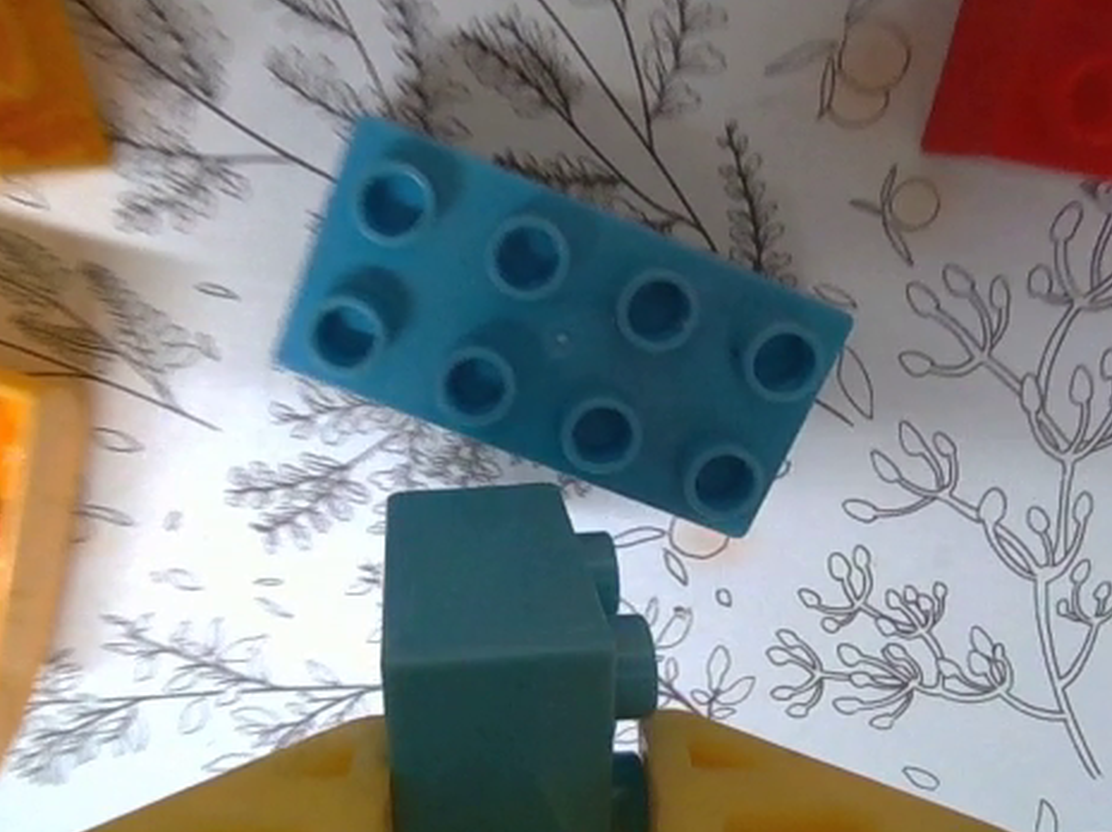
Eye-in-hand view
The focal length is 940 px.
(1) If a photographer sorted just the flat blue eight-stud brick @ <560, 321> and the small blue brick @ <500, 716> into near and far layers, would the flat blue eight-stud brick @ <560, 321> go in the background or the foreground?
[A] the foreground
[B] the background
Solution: [B]
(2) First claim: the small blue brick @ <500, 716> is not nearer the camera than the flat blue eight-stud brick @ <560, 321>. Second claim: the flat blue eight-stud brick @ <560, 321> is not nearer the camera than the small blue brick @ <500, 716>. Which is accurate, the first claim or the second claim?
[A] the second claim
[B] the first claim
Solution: [A]
